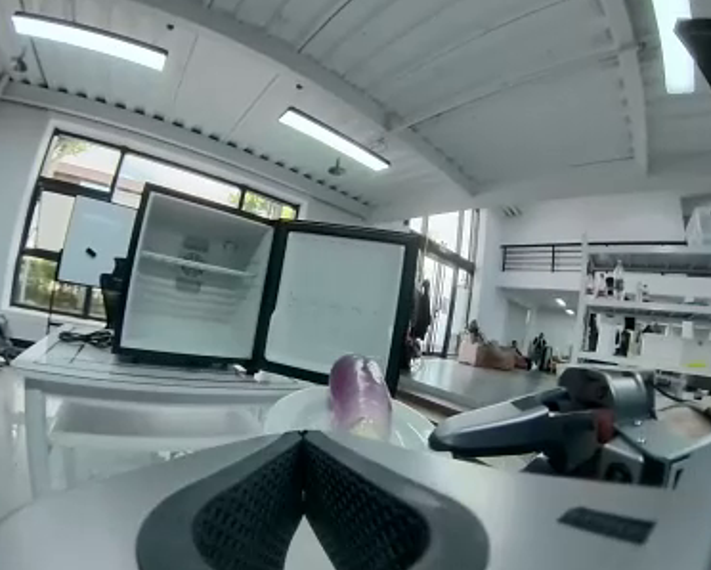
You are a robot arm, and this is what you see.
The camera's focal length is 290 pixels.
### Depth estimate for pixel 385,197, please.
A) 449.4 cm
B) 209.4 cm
A) 449.4 cm

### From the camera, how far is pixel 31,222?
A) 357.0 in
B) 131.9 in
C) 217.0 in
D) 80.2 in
D) 80.2 in

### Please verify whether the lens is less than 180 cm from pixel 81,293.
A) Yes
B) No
B) No

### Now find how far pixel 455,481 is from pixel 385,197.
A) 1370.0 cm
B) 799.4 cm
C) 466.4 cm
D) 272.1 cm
C) 466.4 cm

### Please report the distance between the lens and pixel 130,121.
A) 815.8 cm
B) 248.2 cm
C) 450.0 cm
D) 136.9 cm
B) 248.2 cm

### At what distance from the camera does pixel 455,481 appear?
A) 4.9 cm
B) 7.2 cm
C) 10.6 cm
B) 7.2 cm

